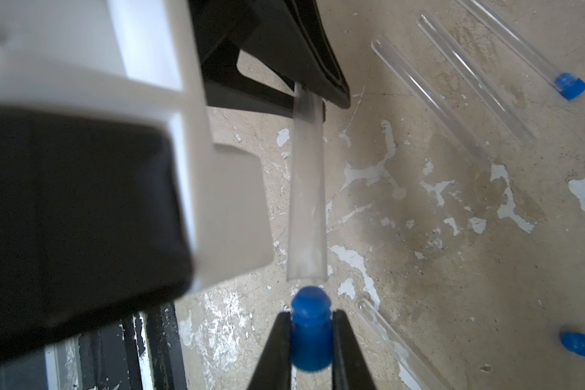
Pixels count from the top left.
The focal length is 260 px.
**Question:** Before I do anything, I need to know how wide the blue stopper at (310, 334) is. [centimeters]
**Answer:** 1.3 cm

**Question:** Could you work out the distance between the blue stopper at (310, 334) and the loose stopper at (581, 343)? [centimeters]
**Answer:** 26.3 cm

**Question:** From the camera, how far is the loose stopper at (581, 343)? [centimeters]
**Answer:** 20.8 cm

**Question:** what is distance of the blue stopper at (310, 334) to the camera
[centimeters]
**Answer:** 8.3 cm

